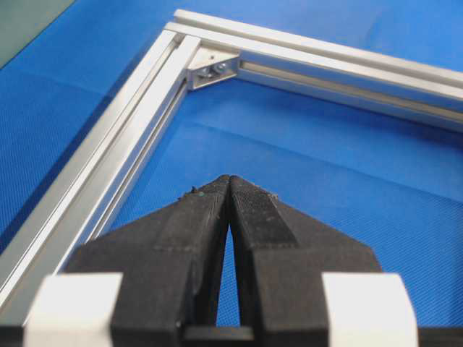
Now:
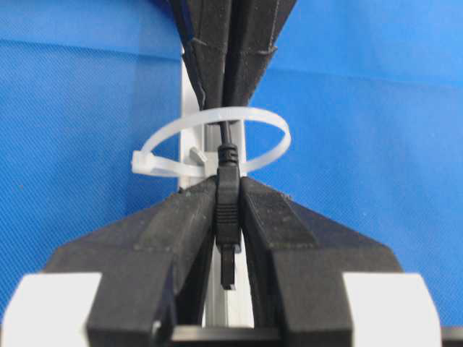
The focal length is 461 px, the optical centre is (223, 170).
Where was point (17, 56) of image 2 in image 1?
[386, 194]
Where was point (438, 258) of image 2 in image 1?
out of view
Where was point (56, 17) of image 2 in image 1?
[414, 163]
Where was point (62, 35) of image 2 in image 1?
[422, 181]
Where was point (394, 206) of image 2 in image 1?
out of view
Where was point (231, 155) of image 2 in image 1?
out of view
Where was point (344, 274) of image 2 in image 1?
on the gripper
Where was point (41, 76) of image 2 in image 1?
[409, 216]
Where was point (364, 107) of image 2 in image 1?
out of view
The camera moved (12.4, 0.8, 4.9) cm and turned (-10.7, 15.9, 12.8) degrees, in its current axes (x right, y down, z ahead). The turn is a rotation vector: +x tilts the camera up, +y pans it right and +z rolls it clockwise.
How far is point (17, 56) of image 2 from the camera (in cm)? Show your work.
Match in image 1: (386, 194)
Lens distortion: small
Without the rotation = (386, 194) rotated by (10.7, -15.9, -12.8) degrees = (245, 87)
Shift in x = 245 − 17 = 228 px
Pixels from centre = 245 − 223 = 22 px
Depth = (focal length × move right − pixels from centre × move ahead) / shift = (461 × 12.4 − 22 × 4.9) / 228 = (5716.4 − 107.8) / 228 = 5608.6 / 228 = 24.6 cm
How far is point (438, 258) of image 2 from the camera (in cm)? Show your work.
Match in image 1: out of view, so can't triangulate
Depth ≈ 21.9 cm
